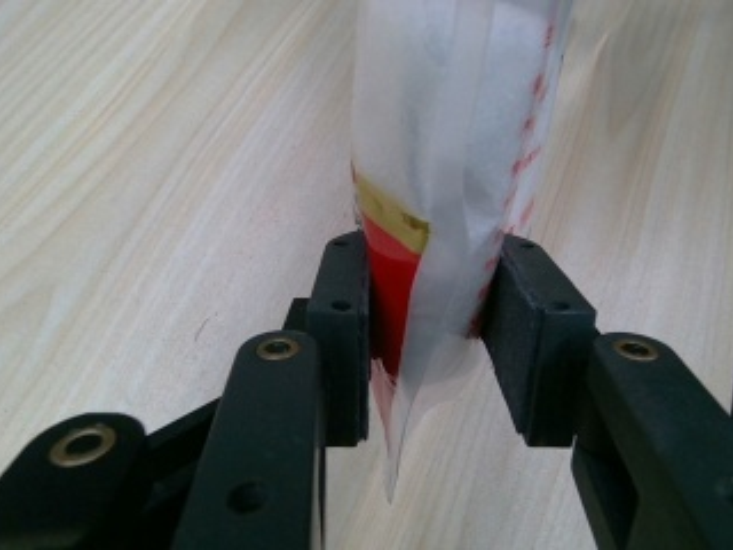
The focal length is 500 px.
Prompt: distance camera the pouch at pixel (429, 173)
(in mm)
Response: Looks like 76 mm.

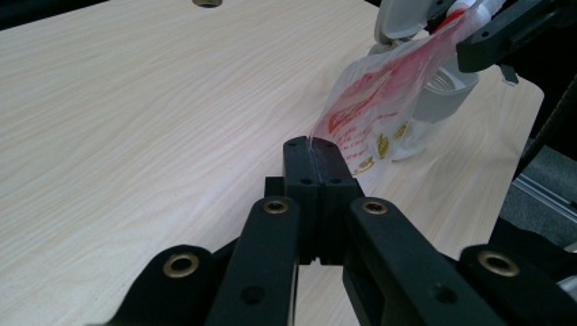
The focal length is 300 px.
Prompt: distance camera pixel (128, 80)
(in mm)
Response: Looks like 350 mm.

